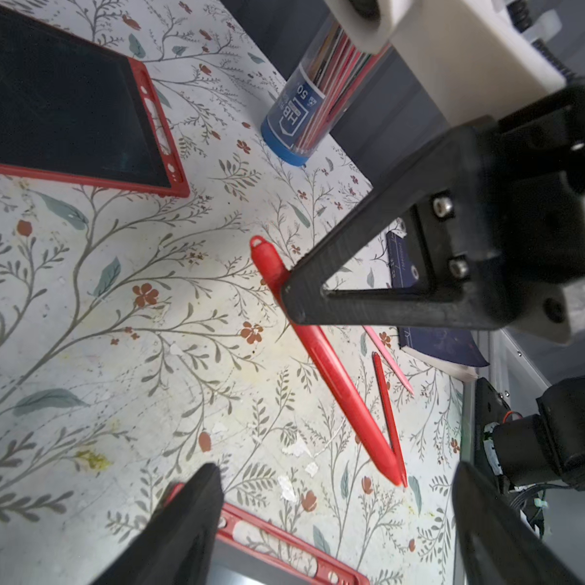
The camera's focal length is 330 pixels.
> closer to the fingers: the floral table cover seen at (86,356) or the red stylus seen at (264,257)
Reply in plain English.
Looks like the red stylus.
